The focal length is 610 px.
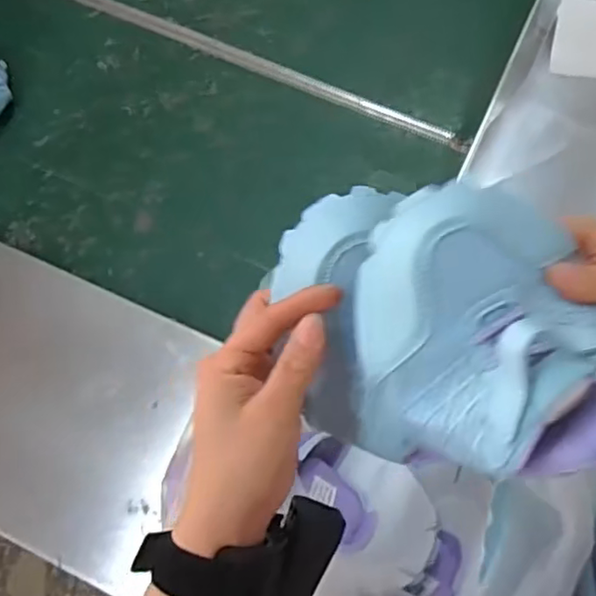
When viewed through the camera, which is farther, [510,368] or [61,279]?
[61,279]

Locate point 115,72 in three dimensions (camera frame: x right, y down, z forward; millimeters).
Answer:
(-221, -282, 795)

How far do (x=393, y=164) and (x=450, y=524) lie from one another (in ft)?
1.263

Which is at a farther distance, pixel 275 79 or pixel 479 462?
pixel 275 79

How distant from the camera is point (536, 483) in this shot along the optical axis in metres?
0.390

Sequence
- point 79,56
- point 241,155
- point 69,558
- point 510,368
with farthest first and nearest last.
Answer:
point 79,56 > point 241,155 > point 69,558 > point 510,368

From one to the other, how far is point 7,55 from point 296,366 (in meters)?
0.707

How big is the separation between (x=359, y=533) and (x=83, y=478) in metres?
0.286

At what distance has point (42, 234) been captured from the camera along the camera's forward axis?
0.739 metres

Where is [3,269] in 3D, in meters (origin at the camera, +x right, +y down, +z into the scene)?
(-0.299, -0.031, 0.685)

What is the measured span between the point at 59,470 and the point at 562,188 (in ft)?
1.929

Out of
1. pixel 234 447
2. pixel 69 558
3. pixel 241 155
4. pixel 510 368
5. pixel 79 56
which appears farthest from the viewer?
pixel 79 56

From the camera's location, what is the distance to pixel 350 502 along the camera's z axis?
0.542 m

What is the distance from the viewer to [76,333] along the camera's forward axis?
663 millimetres

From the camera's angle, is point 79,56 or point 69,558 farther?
point 79,56

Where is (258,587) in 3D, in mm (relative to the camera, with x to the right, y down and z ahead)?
(-18, 148, 325)

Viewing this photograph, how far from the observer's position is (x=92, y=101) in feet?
2.584

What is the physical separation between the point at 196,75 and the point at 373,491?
53.6cm

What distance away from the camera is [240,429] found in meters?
0.304

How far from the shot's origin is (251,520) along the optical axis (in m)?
0.313

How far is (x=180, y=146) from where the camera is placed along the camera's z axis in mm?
746

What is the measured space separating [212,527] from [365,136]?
0.505 m

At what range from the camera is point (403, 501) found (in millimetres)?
542
